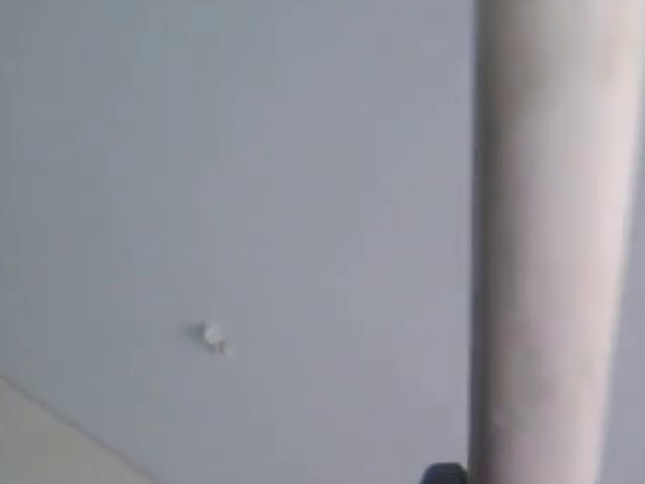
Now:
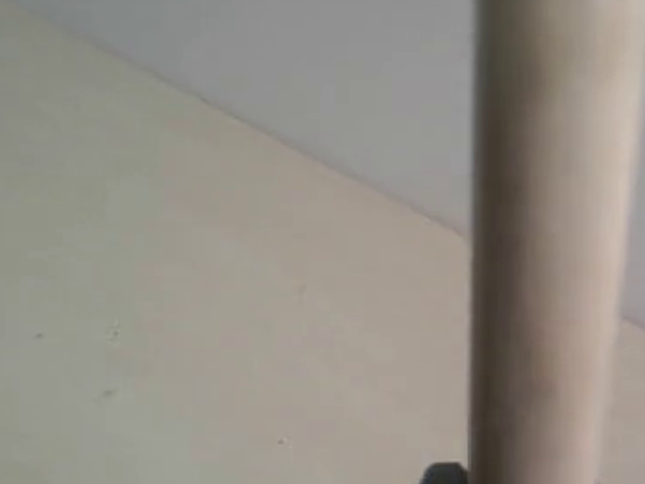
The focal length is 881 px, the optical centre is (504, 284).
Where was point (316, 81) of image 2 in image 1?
[135, 414]
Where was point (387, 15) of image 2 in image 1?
[183, 373]
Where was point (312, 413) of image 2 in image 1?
out of view
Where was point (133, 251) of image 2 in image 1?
out of view
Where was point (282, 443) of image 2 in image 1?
out of view
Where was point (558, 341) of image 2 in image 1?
moved
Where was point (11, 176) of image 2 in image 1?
out of view
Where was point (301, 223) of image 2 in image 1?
out of view
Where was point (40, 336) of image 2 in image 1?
out of view
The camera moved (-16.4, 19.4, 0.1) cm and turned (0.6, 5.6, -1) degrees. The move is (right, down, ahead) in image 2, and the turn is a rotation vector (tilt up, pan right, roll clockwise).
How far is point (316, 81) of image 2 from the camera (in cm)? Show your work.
Match in image 1: (135, 414)
Lens distortion: small
With the camera's turn undone = (135, 414) rotated by (-0.6, -5.6, 1) degrees = (26, 422)
Disparity in y = 422 - 81 = 341 px
Pixels from centre = 422 - 284 = 138 px
Depth = (focal length × move down - pixels from centre × move ahead) / disparity = (881 × 19.4 - 138 × 0.1) / 341 = (17091.4 - 13.8) / 341 = 17077.6 / 341 = 50.1 cm
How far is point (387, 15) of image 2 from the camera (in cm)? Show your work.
Match in image 1: (183, 373)
Lens distortion: small
With the camera's turn undone = (183, 373) rotated by (-0.6, -5.6, 1) degrees = (79, 380)
Disparity in y = 380 - 15 = 365 px
Pixels from centre = 380 - 284 = 96 px
Depth = (focal length × move down - pixels from centre × move ahead) / disparity = (881 × 19.4 - 96 × 0.1) / 365 = (17091.4 - 9.6) / 365 = 17081.8 / 365 = 46.8 cm
